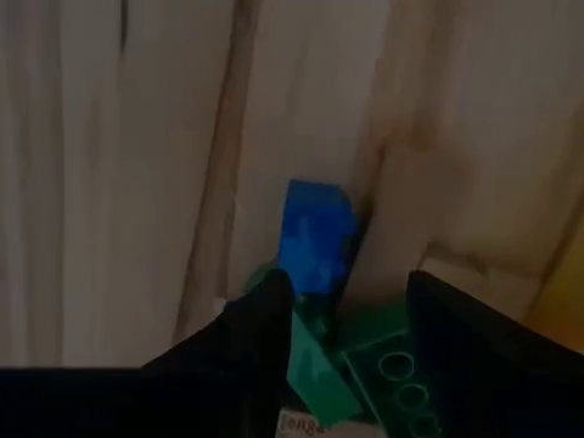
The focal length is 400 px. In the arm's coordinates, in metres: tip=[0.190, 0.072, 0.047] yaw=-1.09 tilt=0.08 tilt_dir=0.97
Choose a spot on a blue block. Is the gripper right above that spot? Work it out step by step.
Blue block: at (316, 237)
Where the gripper would land: (350, 248)
Gap right in the picture ≈ -0.013 m
Gap up in the picture ≈ 0.006 m
Picture right, in the arm's axes = (cos(yaw), sin(yaw)) = (cos(-1.09), sin(-1.09)) = (0.462, -0.887)
Picture up, in the arm's axes = (-sin(yaw), cos(yaw)) = (0.887, 0.462)
Move = gap right × picture right + gap up × picture up = -0.013 × (0.462, -0.887) + 0.006 × (0.887, 0.462) = (-0.001, 0.014) m
Goal = tip + move = (0.190, 0.072) + (-0.001, 0.014) = (0.189, 0.086) m
Length of the move = √((-0.001)² + 0.014²) = 0.014 m
Lined up (within 0.02 m)? 0.014 < 0.02, so yes
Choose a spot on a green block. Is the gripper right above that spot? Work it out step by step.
Green block: at (354, 364)
Where the gripper would land: (350, 248)
Gap right in the picture ≈ 0.001 m
Gap up in the picture ≈ -0.041 m
Picture right, in the arm's axes = (cos(yaw), sin(yaw)) = (cos(-1.09), sin(-1.09)) = (0.462, -0.887)
Picture up, in the arm's axes = (-sin(yaw), cos(yaw)) = (0.887, 0.462)
Move = gap right × picture right + gap up × picture up = 0.001 × (0.462, -0.887) + (-0.041) × (0.887, 0.462) = (-0.036, -0.020) m
Goal = tip + move = (0.190, 0.072) + (-0.036, -0.020) = (0.154, 0.052) m
Length of the move = √((-0.036)² + (-0.020)²) = 0.041 m
Lined up (within 0.02 m)? 0.041 ≥ 0.02, so no
